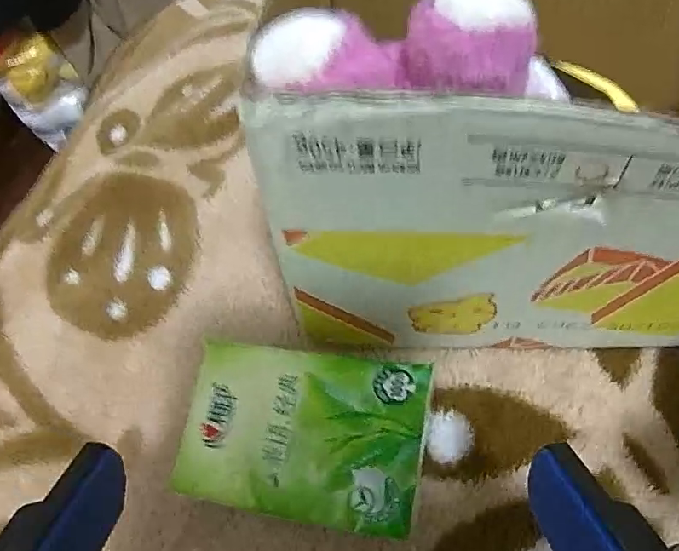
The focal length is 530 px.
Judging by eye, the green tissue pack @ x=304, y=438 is 0.144 m from the camera.
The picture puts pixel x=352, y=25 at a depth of 0.102 m.
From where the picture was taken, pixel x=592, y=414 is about 0.166 m away.
